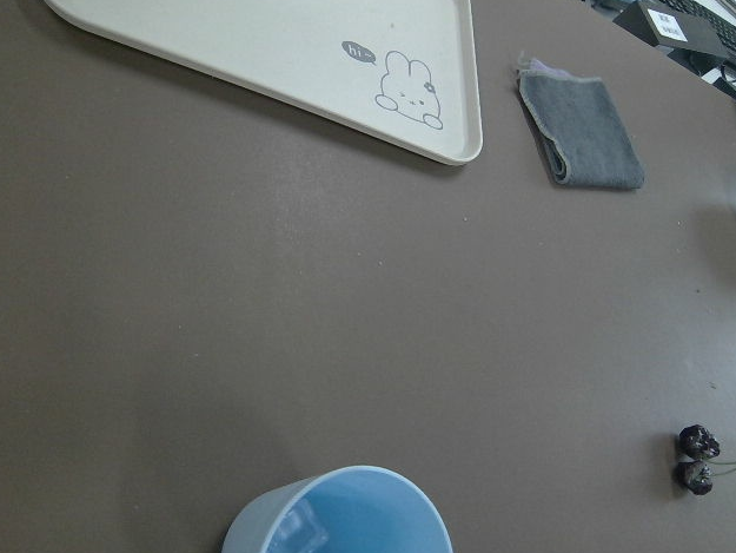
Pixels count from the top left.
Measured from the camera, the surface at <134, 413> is ten inches away.
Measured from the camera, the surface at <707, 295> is twenty-one inches away.
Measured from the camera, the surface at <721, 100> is twenty-nine inches away.
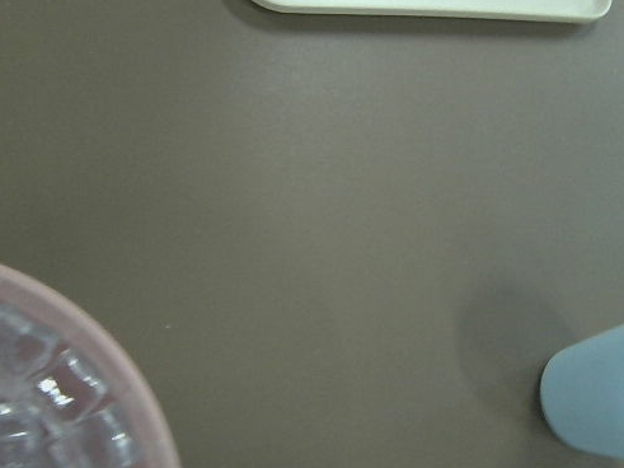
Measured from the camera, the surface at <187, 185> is twelve inches away.
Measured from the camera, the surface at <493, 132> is sixteen inches away.
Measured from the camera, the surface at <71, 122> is twelve inches away.
